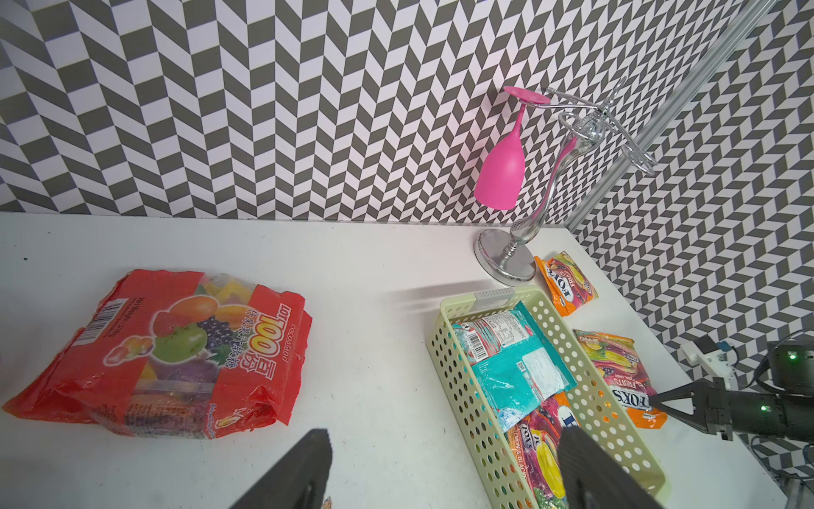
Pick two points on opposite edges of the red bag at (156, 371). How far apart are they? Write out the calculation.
Actual size ≈ 15.6 cm
Opposite edges: (153, 435), (161, 271)
Apparent size = √((161 - 153)² + (435 - 271)²) = 164 px
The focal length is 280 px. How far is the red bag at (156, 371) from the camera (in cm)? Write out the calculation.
Distance from the camera = focal length · actual size / apparent size = 280 · 15.6 / 164 = 26.6 cm
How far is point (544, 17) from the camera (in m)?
0.42
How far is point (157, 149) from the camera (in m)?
0.35
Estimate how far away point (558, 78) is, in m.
0.51
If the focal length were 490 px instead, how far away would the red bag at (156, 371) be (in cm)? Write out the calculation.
Distance from the camera = focal length · actual size / apparent size = 490 · 15.6 / 164 = 46.6 cm
